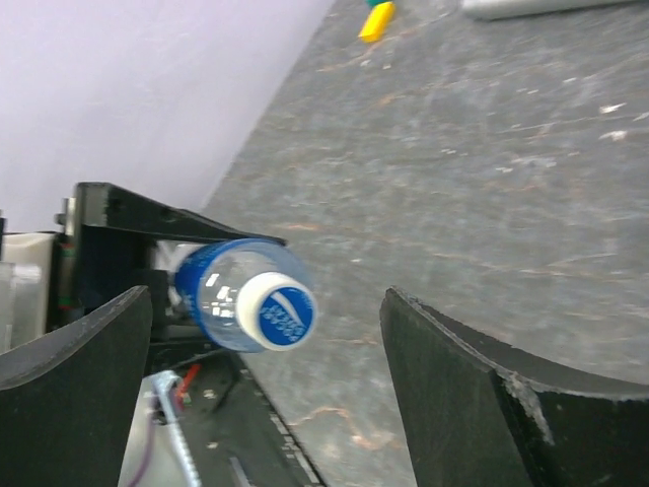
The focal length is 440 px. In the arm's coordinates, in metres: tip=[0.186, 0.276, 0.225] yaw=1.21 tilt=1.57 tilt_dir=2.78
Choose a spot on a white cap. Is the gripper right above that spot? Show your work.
White cap: at (277, 304)
Spot straight below the gripper: (521, 425)
Gap right in the picture ~ -0.015 m
Gap up in the picture ~ 0.011 m
Picture right, in the arm's axes = (cos(yaw), sin(yaw)) = (cos(1.21), sin(1.21)) = (0.353, 0.936)
Picture up, in the arm's axes = (-sin(yaw), cos(yaw)) = (-0.936, 0.353)
Move = gap right * picture right + gap up * picture up = -0.015 * (0.353, 0.936) + 0.011 * (-0.936, 0.353) = (-0.016, -0.010) m
Target = tip + move = (0.186, 0.276) + (-0.016, -0.010) = (0.170, 0.266) m
Distance to move = sqrt((-0.016)**2 + (-0.010)**2) = 0.019 m
Lined up (within 0.02 m)? 0.019 < 0.02, so yes
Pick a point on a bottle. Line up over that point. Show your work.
Bottle: at (253, 314)
Spot straight below the gripper: (521, 425)
Gap right in the picture ~ -0.022 m
Gap up in the picture ~ 0.009 m
Picture right, in the arm's axes = (cos(yaw), sin(yaw)) = (cos(1.21), sin(1.21)) = (0.353, 0.936)
Picture up, in the arm's axes = (-sin(yaw), cos(yaw)) = (-0.936, 0.353)
Move = gap right * picture right + gap up * picture up = -0.022 * (0.353, 0.936) + 0.009 * (-0.936, 0.353) = (-0.016, -0.017) m
Target = tip + move = (0.186, 0.276) + (-0.016, -0.017) = (0.170, 0.259) m
Distance to move = sqrt((-0.016)**2 + (-0.017)**2) = 0.023 m
Already lined up (within 0.02 m)? 0.023 >= 0.02, so no
